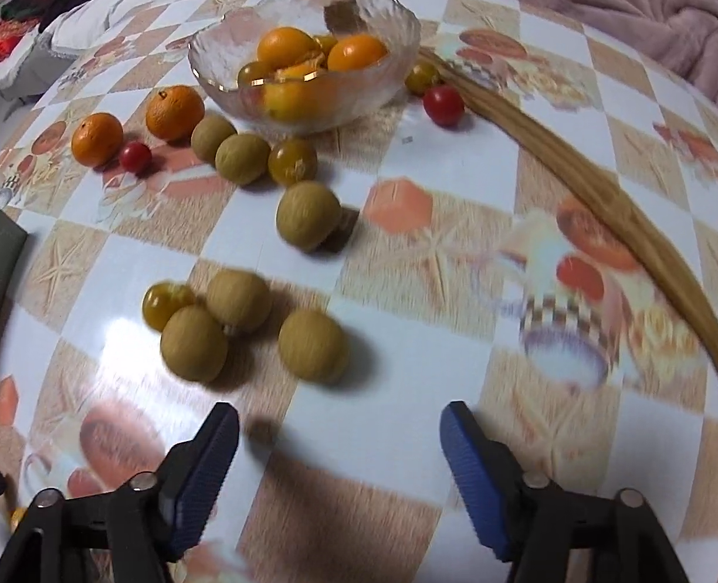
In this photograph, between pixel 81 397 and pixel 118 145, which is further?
pixel 118 145

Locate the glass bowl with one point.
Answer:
(207, 63)

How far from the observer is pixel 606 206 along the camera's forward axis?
5.72 inches

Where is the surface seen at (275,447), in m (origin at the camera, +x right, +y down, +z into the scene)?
(-0.030, 0.056, 0.119)

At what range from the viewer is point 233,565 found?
3.95 inches

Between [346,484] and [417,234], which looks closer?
[346,484]

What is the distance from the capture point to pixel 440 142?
173mm

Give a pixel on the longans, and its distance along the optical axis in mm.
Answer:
(312,346), 113 mm

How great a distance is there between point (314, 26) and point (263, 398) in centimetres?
23.6

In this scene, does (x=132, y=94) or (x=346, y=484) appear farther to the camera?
(x=132, y=94)

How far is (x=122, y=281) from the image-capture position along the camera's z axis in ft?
0.494

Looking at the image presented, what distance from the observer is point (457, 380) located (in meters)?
0.126

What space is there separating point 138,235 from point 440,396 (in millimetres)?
163

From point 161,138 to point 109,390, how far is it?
145mm

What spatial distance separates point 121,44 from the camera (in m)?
0.279

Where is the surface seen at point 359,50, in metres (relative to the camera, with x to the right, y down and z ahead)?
(0.002, -0.128, 0.160)

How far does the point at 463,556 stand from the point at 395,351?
0.083 meters

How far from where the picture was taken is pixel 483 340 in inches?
5.20

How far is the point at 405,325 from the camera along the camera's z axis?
136 millimetres
